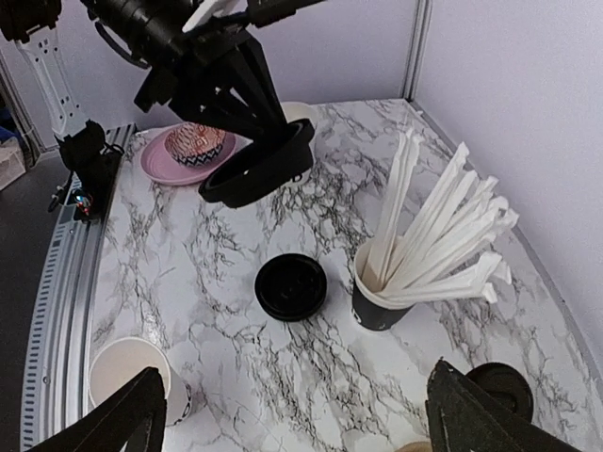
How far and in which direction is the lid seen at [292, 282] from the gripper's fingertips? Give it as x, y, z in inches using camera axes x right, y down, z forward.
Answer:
(-0.1, 0.8, 12.2)
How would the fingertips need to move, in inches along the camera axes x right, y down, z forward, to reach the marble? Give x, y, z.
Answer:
(1.1, 5.3, 10.1)
